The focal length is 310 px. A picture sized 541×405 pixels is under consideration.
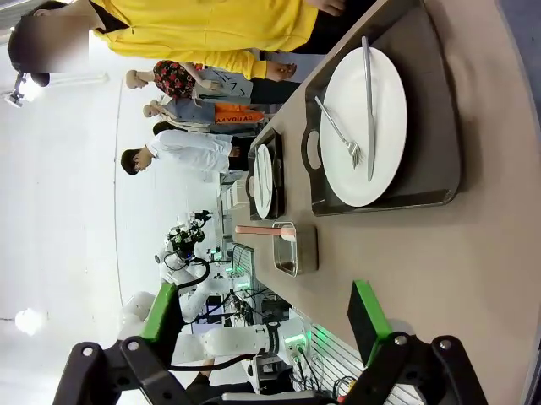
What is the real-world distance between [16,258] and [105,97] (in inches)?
110.68

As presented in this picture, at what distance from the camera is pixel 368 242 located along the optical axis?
1.643 ft

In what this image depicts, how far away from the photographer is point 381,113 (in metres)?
0.420

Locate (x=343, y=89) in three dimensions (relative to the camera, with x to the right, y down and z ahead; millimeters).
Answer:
(130, -213, 516)

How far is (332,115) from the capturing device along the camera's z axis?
0.555 m

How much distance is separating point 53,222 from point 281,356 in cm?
410.1

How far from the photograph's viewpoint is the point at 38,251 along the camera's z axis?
3556 millimetres

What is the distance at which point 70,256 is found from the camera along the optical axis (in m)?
3.725

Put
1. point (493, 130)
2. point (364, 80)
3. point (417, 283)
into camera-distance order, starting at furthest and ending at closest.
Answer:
point (364, 80)
point (417, 283)
point (493, 130)

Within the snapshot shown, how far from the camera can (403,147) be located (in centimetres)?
36.6

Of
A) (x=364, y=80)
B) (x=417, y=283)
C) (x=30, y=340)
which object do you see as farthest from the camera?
(x=30, y=340)

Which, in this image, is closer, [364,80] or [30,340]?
[364,80]

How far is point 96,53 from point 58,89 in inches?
32.39

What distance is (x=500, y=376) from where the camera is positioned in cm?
22.6

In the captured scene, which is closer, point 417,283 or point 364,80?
point 417,283

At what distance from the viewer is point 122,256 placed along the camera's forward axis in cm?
397.6

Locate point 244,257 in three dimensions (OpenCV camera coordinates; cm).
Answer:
(-22.4, 41.8, 254.8)

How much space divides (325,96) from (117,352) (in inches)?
22.12

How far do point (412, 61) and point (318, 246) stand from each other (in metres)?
0.451

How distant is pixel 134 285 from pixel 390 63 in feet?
14.513

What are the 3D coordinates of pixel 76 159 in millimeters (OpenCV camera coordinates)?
(-2828, -712, 3797)

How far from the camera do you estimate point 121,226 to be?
3.987 m

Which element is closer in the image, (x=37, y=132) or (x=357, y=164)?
(x=357, y=164)
